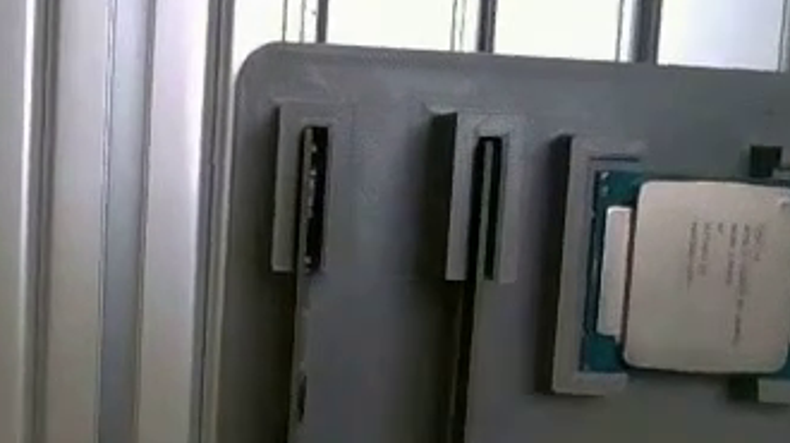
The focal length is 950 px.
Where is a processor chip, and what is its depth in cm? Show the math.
Pixel: (709, 295)
Edges: (704, 372), (722, 183)
Apparent span = √((722 − 704)² + (372 − 183)²) = 190 px
Actual span ≈ 4.1 cm
Depth = focal length × actual span / apparent span = 950 × 4.1 / 190 = 20.5 cm
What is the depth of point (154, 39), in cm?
22.0
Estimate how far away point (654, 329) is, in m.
0.21
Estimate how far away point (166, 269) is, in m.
0.22
